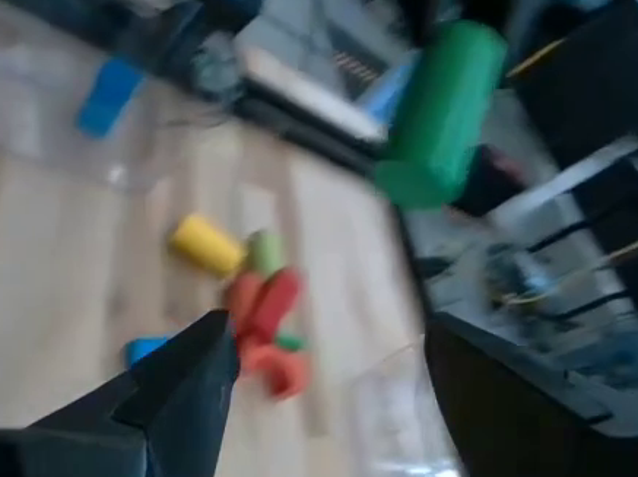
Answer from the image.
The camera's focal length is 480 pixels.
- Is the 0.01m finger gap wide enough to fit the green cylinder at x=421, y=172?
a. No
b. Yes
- a
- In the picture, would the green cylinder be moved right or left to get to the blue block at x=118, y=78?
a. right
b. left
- b
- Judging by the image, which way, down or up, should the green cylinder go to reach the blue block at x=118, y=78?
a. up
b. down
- a
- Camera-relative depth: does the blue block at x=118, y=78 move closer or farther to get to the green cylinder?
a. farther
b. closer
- b
